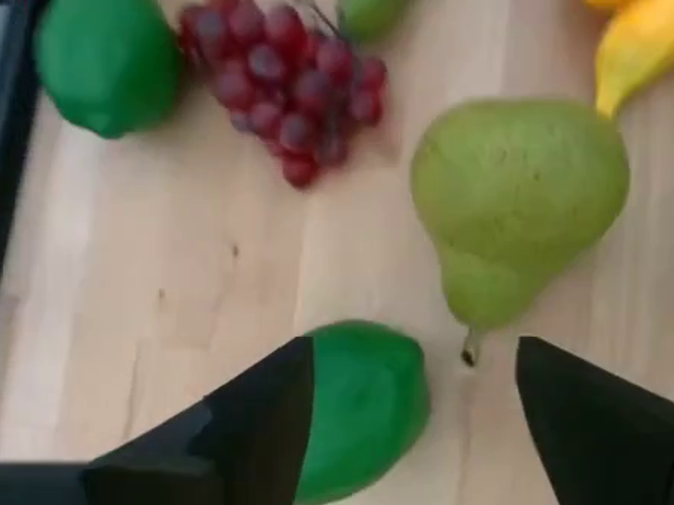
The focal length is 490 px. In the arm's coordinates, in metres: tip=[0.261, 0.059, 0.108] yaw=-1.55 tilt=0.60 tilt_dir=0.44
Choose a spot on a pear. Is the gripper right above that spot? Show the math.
Pear: pixel (519, 197)
Going straight down, the gripper lands at: (472, 365)
Offset right in the image ≈ 0.023 m
Offset up in the image ≈ 0.054 m
Image right, in the arm's axes = (cos(yaw), sin(yaw)) = (cos(-1.55), sin(-1.55)) = (0.021, -1.000)
Image up, in the arm's axes = (-sin(yaw), cos(yaw)) = (1.000, 0.021)
Move = offset right × image right + offset up × image up = 0.023 × (0.021, -1.000) + 0.054 × (1.000, 0.021) = (0.054, -0.022) m
New position = tip + move = (0.261, 0.059) + (0.054, -0.022) = (0.315, 0.037) m
Distance to move = √(0.054² + (-0.022)²) = 0.058 m
Lined up (within 0.02 m)? 0.058 ≥ 0.02, so no
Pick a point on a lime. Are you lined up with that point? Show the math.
Lime: pixel (363, 406)
Going straight down, the gripper lands at: (472, 365)
Offset right in the image ≈ -0.034 m
Offset up in the image ≈ -0.014 m
Image right, in the arm's axes = (cos(yaw), sin(yaw)) = (cos(-1.55), sin(-1.55)) = (0.021, -1.000)
Image up, in the arm's axes = (-sin(yaw), cos(yaw)) = (1.000, 0.021)
Move = offset right × image right + offset up × image up = -0.034 × (0.021, -1.000) + (-0.014) × (1.000, 0.021) = (-0.015, 0.034) m
New position = tip + move = (0.261, 0.059) + (-0.015, 0.034) = (0.246, 0.093) m
Distance to move = √((-0.015)² + 0.034²) = 0.037 m
Lined up (within 0.02 m)? 0.037 ≥ 0.02, so no
